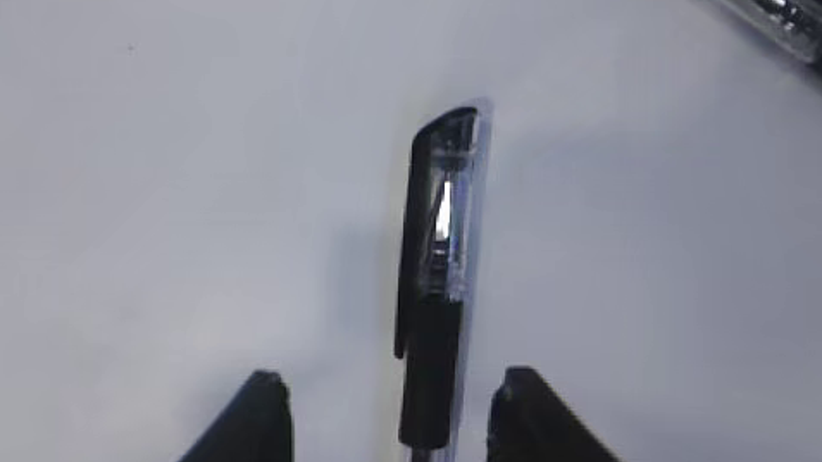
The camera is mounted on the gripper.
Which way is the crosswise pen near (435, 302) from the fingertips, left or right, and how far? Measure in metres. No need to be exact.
Right by 0.01 m
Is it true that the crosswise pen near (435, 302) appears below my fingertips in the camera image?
No
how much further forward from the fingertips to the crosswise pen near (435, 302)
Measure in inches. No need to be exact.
2 in
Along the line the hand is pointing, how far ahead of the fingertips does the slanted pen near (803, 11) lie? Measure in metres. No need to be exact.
0.06 m
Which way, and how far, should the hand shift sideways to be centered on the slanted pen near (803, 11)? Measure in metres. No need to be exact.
Right by 0.08 m
